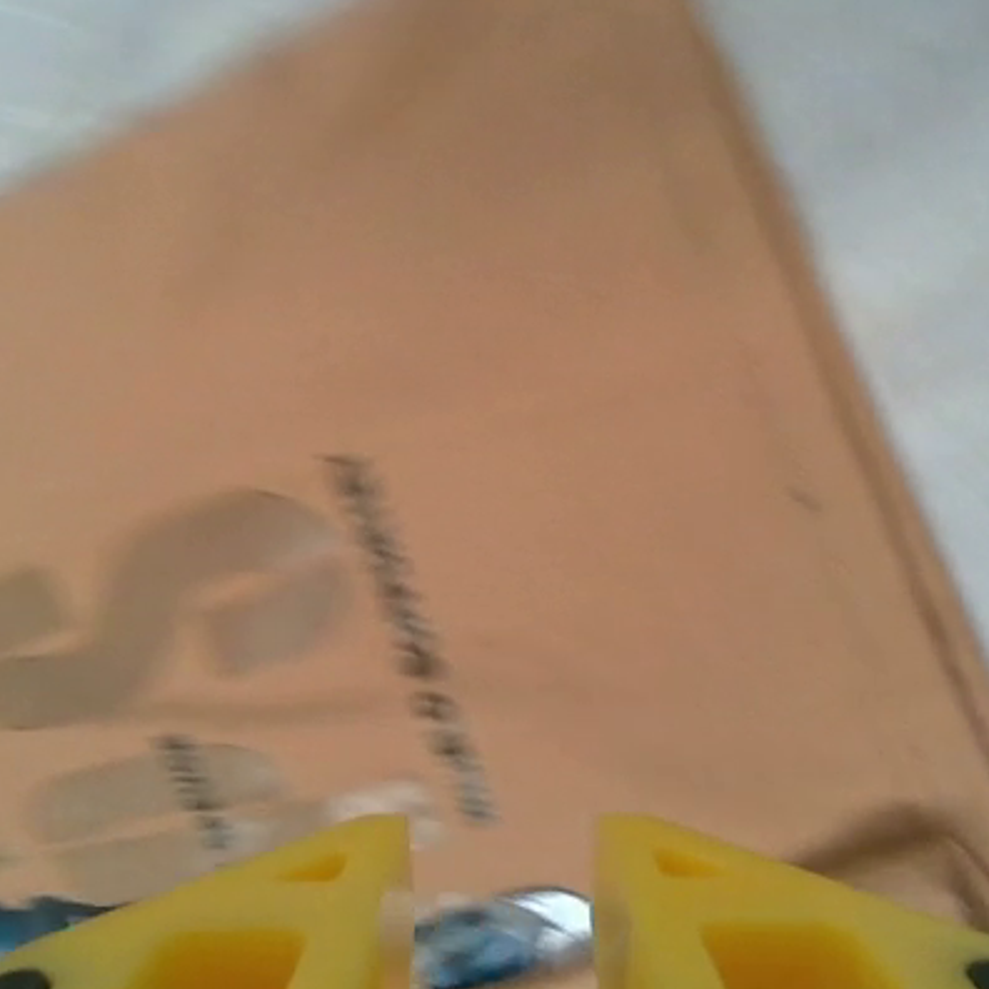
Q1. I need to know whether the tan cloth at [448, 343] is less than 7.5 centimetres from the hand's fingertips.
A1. No.

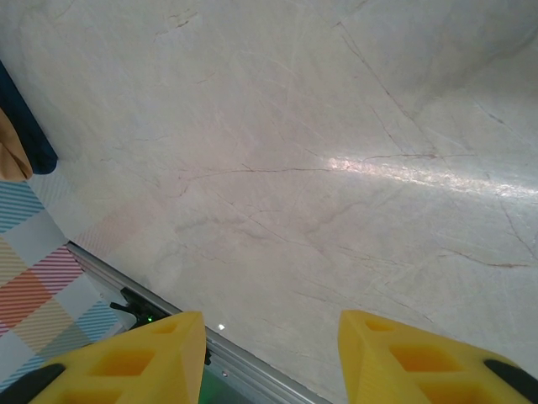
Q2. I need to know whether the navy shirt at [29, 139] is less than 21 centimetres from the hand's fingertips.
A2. No.

